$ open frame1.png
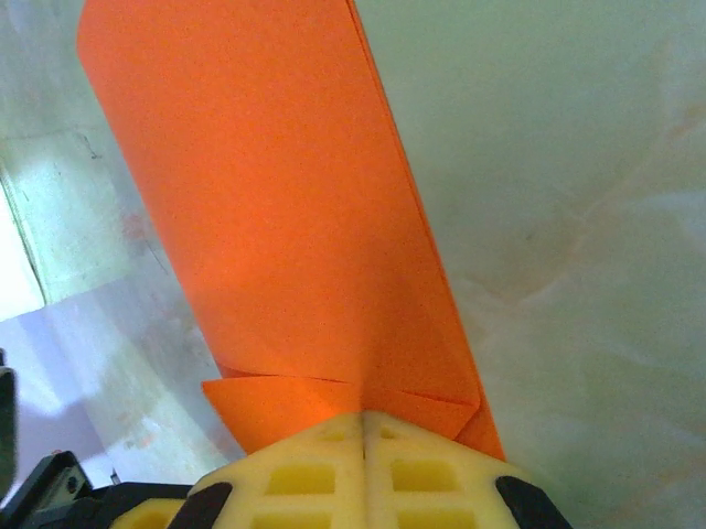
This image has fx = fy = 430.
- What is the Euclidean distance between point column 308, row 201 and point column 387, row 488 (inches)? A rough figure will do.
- About 2 inches apart.
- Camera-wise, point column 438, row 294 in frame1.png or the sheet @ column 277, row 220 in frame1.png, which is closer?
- Point column 438, row 294 in frame1.png is in front.
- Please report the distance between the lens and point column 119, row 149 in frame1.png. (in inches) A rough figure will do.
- It's roughly 5 inches from the lens.
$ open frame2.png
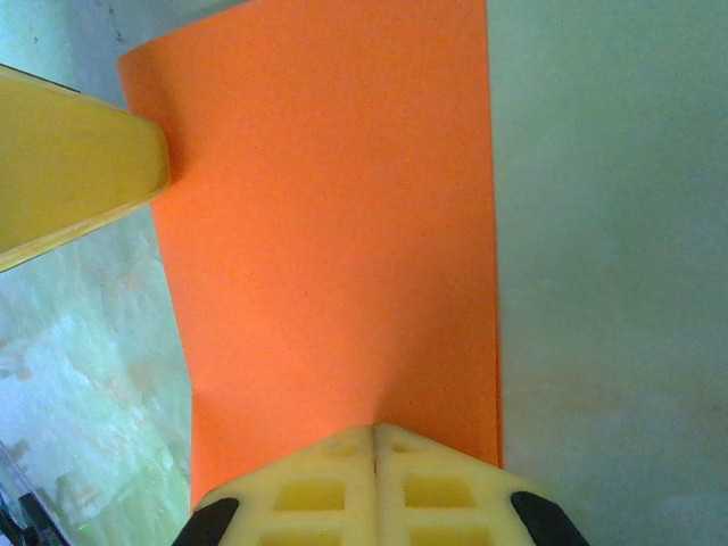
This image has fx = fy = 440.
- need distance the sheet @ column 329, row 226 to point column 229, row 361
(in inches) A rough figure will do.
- Straight line: 2 inches.
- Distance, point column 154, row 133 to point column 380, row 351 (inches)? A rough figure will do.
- Straight line: 3 inches.
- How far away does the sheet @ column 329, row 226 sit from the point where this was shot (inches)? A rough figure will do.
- 4 inches, roughly.
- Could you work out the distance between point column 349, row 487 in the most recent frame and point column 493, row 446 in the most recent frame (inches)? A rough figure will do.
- 1 inch
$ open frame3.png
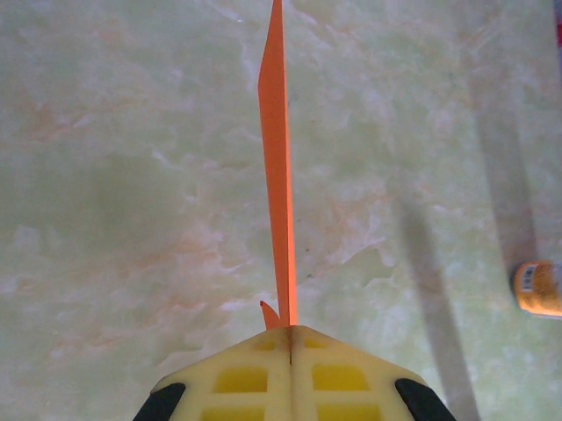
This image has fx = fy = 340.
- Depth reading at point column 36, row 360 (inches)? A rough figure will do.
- It's 7 inches away.
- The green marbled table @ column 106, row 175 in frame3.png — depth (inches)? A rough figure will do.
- About 8 inches from the camera.
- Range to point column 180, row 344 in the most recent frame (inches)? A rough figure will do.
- Approximately 8 inches.
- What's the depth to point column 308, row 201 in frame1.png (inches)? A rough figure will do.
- 3 inches or so.
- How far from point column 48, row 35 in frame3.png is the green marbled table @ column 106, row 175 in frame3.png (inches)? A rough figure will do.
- About 4 inches.
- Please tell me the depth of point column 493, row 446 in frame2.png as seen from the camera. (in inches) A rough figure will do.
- It's roughly 3 inches from the lens.
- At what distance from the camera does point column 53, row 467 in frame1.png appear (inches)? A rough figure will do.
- About 6 inches from the camera.
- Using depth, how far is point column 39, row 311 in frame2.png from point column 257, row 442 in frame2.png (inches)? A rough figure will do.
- Just about 8 inches.
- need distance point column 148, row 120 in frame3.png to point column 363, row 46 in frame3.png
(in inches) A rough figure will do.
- roughly 8 inches
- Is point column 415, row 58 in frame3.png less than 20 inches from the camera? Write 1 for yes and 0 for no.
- 1
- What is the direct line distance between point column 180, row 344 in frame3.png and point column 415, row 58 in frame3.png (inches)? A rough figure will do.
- About 13 inches.
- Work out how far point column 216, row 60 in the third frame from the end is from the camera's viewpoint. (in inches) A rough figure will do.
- About 3 inches from the camera.
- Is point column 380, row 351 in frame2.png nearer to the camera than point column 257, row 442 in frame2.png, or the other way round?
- point column 380, row 351 in frame2.png
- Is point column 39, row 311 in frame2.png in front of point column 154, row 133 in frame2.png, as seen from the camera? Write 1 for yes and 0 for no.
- 0
